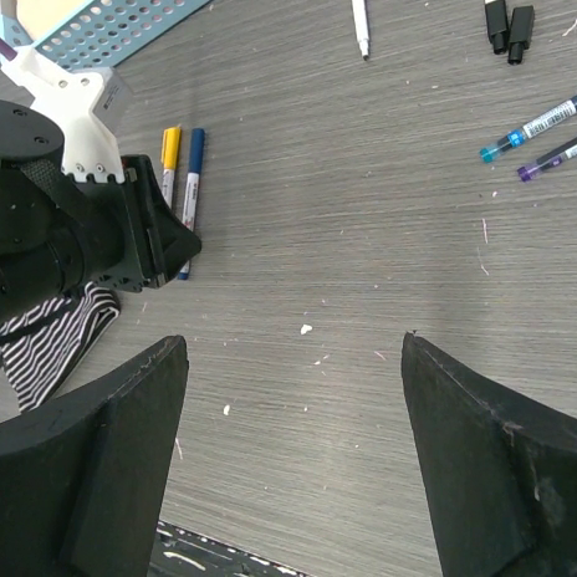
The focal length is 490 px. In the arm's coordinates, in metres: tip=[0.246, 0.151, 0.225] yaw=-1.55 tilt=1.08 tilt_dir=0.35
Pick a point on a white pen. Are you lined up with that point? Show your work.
White pen: at (362, 32)
Going straight down, the gripper lands at: (453, 342)
Error right in the picture ≈ -0.056 m
Error up in the picture ≈ 0.235 m
Picture right, in the arm's axes = (cos(yaw), sin(yaw)) = (cos(-1.55), sin(-1.55)) = (0.021, -1.000)
Picture up, in the arm's axes = (-sin(yaw), cos(yaw)) = (1.000, 0.021)
Move = error right × picture right + error up × picture up = -0.056 × (0.021, -1.000) + 0.235 × (1.000, 0.021) = (0.234, 0.061) m
New position = tip + move = (0.246, 0.151) + (0.234, 0.061) = (0.480, 0.212) m
Length of the move = √(0.234² + 0.061²) = 0.242 m
Lined up (within 0.02 m)? 0.242 ≥ 0.02, so no
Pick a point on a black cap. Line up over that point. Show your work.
Black cap: at (522, 18)
Going straight down, the gripper lands at: (453, 342)
Error right in the picture ≈ 0.056 m
Error up in the picture ≈ 0.205 m
Picture right, in the arm's axes = (cos(yaw), sin(yaw)) = (cos(-1.55), sin(-1.55)) = (0.021, -1.000)
Picture up, in the arm's axes = (-sin(yaw), cos(yaw)) = (1.000, 0.021)
Move = error right × picture right + error up × picture up = 0.056 × (0.021, -1.000) + 0.205 × (1.000, 0.021) = (0.206, -0.052) m
New position = tip + move = (0.246, 0.151) + (0.206, -0.052) = (0.452, 0.099) m
Length of the move = √(0.206² + (-0.052)²) = 0.212 m
Already lined up (within 0.02 m)? 0.212 ≥ 0.02, so no
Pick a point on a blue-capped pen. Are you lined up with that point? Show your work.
Blue-capped pen: at (197, 136)
Going straight down, the gripper lands at: (453, 342)
Error right in the picture ≈ -0.221 m
Error up in the picture ≈ 0.188 m
Picture right, in the arm's axes = (cos(yaw), sin(yaw)) = (cos(-1.55), sin(-1.55)) = (0.021, -1.000)
Picture up, in the arm's axes = (-sin(yaw), cos(yaw)) = (1.000, 0.021)
Move = error right × picture right + error up × picture up = -0.221 × (0.021, -1.000) + 0.188 × (1.000, 0.021) = (0.183, 0.225) m
New position = tip + move = (0.246, 0.151) + (0.183, 0.225) = (0.429, 0.376) m
Length of the move = √(0.183² + 0.225²) = 0.290 m
Lined up (within 0.02 m)? 0.290 ≥ 0.02, so no
